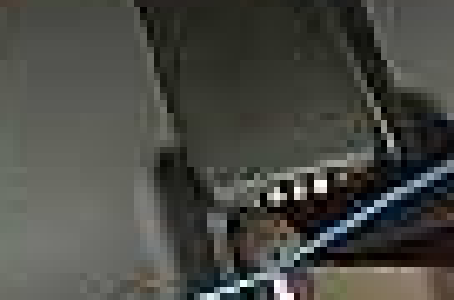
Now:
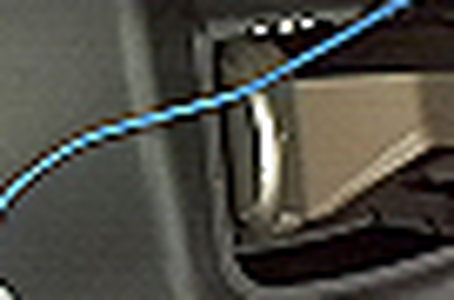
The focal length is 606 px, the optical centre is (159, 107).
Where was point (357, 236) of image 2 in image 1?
hidden
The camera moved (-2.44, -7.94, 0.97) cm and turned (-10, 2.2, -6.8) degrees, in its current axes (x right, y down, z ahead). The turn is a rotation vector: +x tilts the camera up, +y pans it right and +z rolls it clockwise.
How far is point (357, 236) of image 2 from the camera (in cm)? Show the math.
In image 1: hidden, so can't triangulate
Depth: about 44.9 cm
